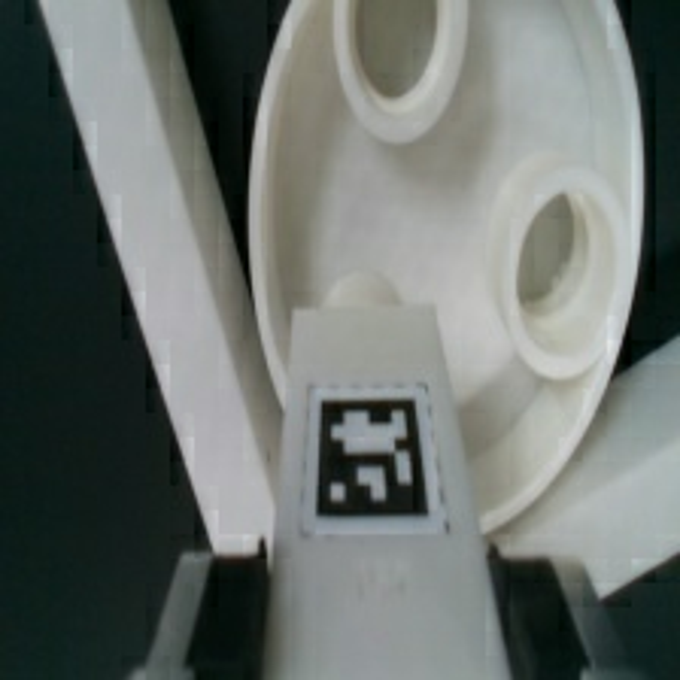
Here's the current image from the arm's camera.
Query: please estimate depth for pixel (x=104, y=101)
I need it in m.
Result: It's about 0.123 m away.
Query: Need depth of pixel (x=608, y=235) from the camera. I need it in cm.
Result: Around 13.0 cm.
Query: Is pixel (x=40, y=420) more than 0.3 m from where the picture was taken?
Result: No
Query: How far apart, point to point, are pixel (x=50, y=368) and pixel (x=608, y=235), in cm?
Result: 17.9 cm or so.
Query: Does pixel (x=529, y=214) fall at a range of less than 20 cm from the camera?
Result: Yes
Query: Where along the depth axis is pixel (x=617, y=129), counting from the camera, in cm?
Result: The depth is 12.7 cm.
